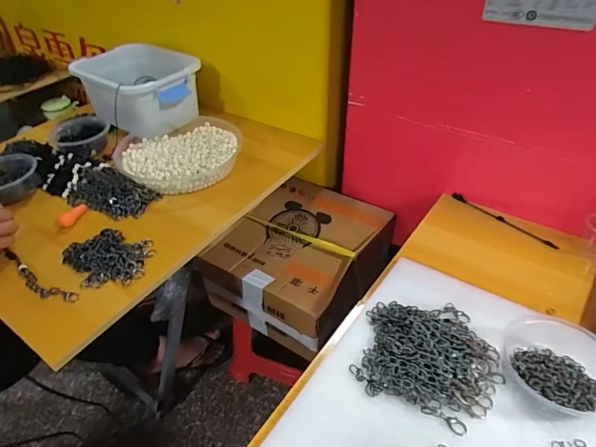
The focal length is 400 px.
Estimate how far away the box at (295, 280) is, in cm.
84.6
